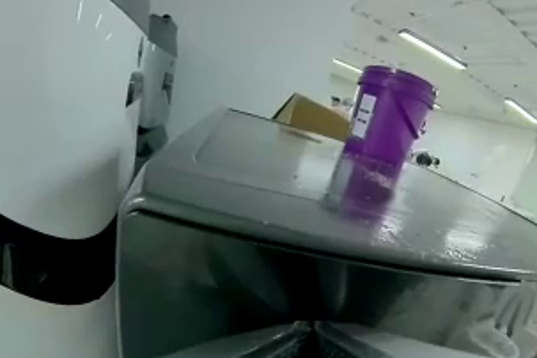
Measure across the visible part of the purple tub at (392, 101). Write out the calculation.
Physical size ≈ 13.8 cm
Edges: (355, 108), (422, 124)
Size in the image = √((422 - 355)² + (124 - 108)²) = 69 px
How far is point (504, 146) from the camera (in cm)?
504.6
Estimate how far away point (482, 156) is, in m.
5.426
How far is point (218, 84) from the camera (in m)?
1.328
